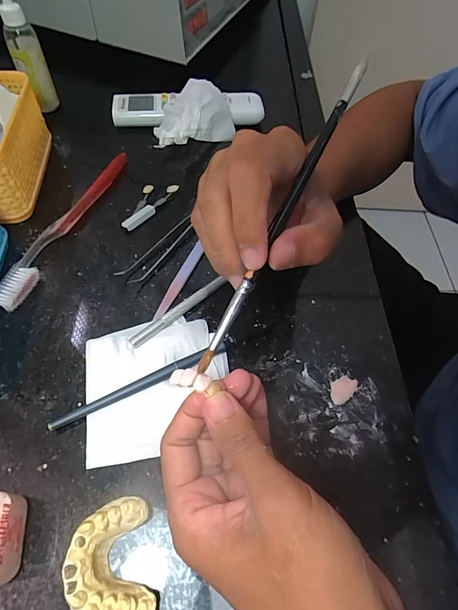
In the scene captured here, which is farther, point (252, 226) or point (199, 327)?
point (199, 327)

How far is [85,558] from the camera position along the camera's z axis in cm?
17.9

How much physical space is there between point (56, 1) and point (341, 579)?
65.1 cm

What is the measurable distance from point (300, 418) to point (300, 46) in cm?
99.6

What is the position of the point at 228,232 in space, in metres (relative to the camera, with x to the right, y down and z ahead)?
(0.000, -0.036, 0.178)

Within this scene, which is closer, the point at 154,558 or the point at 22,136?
the point at 154,558

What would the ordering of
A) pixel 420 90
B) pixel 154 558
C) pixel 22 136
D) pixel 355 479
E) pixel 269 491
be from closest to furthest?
1. pixel 269 491
2. pixel 154 558
3. pixel 355 479
4. pixel 22 136
5. pixel 420 90

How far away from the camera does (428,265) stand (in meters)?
0.929

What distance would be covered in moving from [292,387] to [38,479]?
0.547 feet

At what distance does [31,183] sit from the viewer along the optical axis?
32.1 centimetres

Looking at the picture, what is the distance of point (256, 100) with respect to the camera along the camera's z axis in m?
0.441

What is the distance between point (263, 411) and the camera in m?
0.222

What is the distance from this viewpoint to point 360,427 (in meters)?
0.238

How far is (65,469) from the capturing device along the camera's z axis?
8.54 inches

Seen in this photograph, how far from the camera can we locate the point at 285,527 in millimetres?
141

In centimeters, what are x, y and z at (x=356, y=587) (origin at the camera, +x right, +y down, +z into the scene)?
(4.6, 10.3, 13.2)

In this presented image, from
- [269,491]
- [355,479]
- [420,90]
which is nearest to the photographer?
[269,491]

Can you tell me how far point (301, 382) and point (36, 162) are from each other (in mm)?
304

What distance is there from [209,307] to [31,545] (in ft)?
0.589

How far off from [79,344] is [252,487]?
0.539 ft

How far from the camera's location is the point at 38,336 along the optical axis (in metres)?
0.262

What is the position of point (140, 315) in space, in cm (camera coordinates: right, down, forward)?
(-6.7, 0.8, 27.4)

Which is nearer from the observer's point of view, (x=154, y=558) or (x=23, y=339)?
(x=154, y=558)
